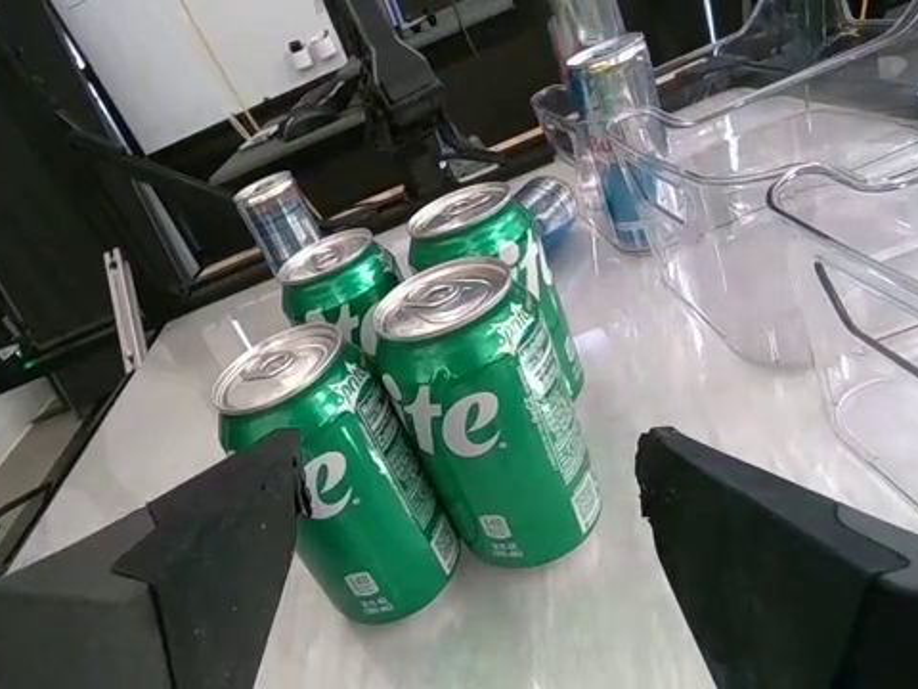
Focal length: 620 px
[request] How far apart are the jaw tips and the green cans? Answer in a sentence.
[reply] The green cans is located 101 mm from the end effector's fingertips.
